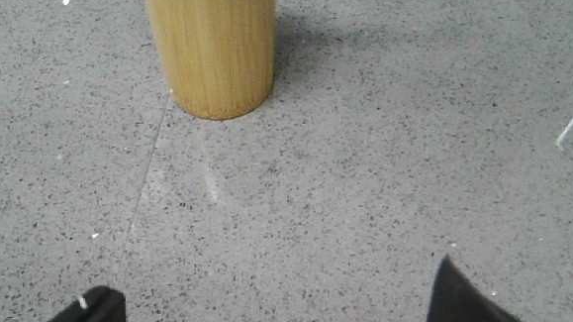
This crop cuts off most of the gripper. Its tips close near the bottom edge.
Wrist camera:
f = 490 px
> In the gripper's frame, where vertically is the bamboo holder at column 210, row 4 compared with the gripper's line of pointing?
6.9 cm up in the wrist view.
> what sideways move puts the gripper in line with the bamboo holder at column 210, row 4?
Looks like 3.4 cm left.
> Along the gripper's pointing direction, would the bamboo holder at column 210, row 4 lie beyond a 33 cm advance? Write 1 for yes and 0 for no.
0
